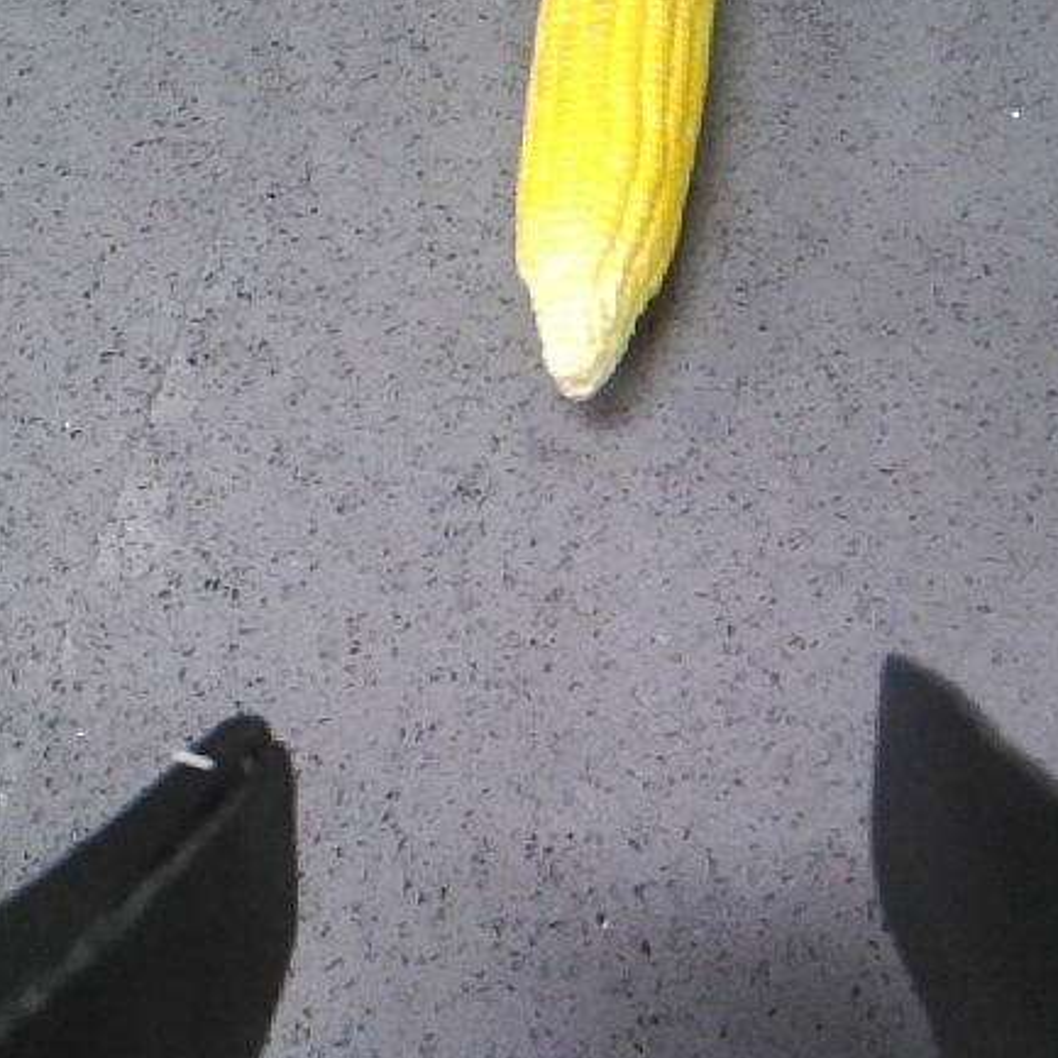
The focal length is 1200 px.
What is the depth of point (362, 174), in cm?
35.2
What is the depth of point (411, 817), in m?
0.255
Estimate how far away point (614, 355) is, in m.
0.290
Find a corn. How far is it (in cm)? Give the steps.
Position in the image: (616, 84)
Opposite edges: (524, 136), (693, 160)
Size in pixels = sqrt((693 - 524)^2 + (160 - 136)^2) = 171 px
Real size: about 4.5 cm
Distance from the camera = focal length * real size / size in pixels = 1200 * 4.5 / 171 = 31.6 cm
